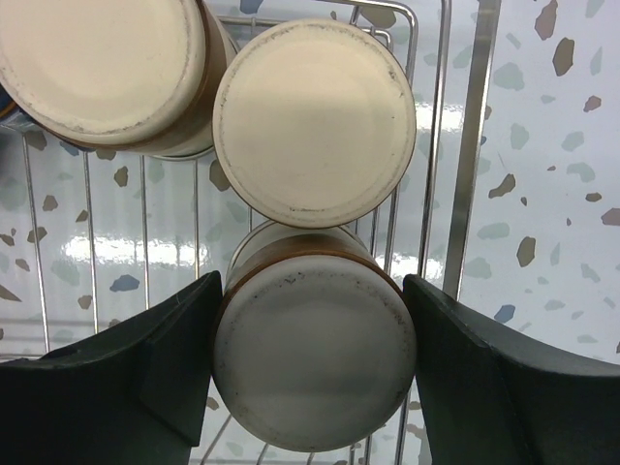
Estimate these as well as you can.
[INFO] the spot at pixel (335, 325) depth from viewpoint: 0.114 m
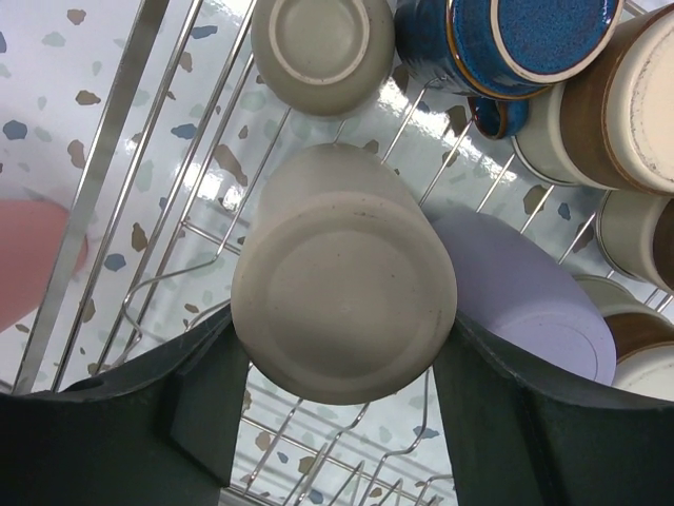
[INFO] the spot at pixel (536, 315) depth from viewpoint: 0.137 m
